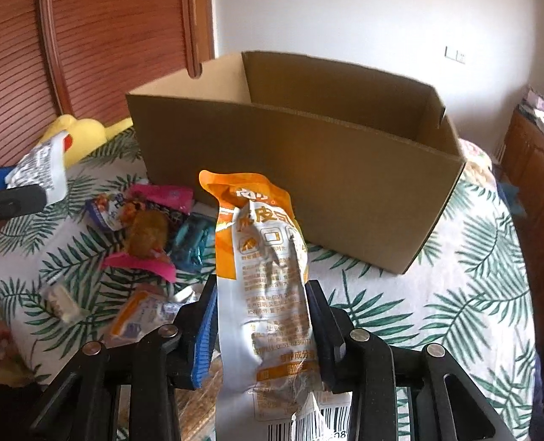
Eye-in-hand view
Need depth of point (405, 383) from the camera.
6.3 cm
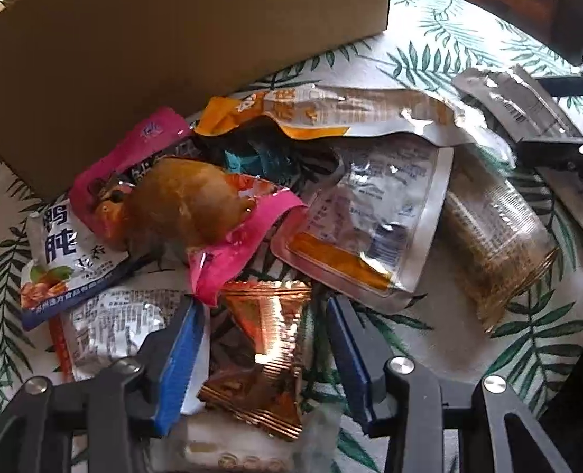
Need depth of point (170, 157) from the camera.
14.2 cm
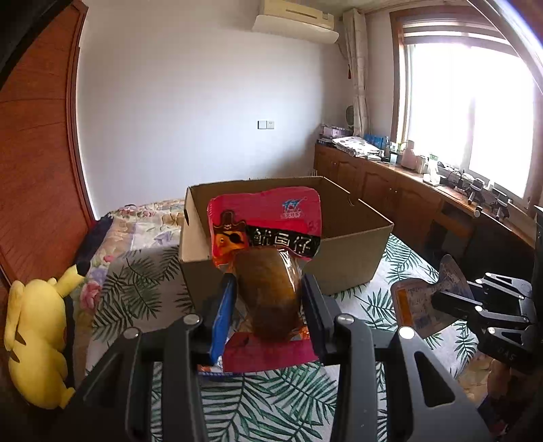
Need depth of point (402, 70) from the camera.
123.4 cm
